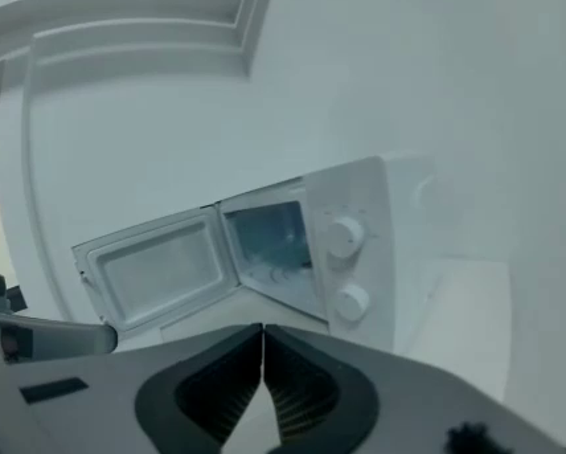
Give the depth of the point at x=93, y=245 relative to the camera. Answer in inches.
That's 12.0 inches.
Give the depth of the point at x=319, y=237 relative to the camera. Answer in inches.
That's 9.1 inches.
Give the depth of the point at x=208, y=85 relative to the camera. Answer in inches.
That's 27.9 inches.
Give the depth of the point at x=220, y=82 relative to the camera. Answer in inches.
That's 29.1 inches.
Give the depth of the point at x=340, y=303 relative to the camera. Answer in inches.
That's 8.6 inches.
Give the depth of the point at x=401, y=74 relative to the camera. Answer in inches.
That's 14.9 inches.
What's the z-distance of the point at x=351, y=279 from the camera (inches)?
The camera is 8.3 inches from the point at x=351, y=279.
